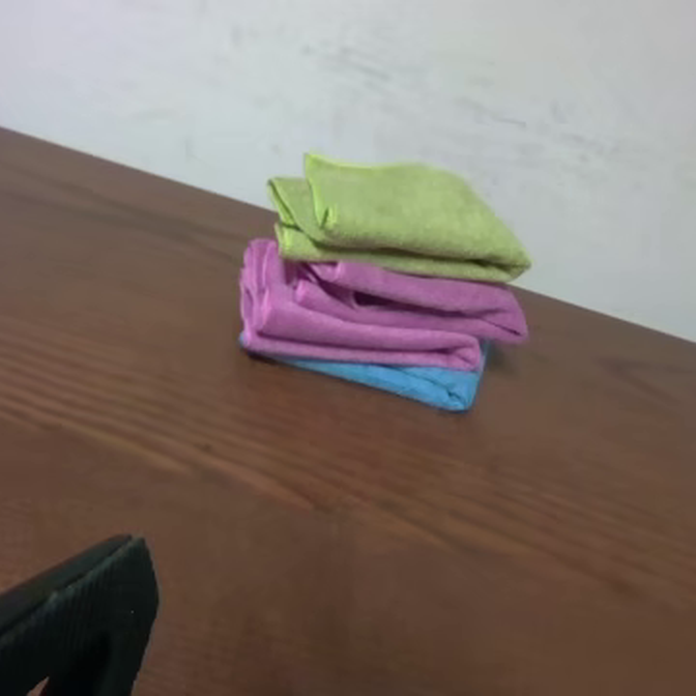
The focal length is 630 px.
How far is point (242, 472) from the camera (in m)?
0.317
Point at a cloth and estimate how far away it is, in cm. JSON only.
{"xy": [397, 215], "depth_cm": 38.9}
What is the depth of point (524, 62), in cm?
55.6
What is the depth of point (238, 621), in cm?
25.1
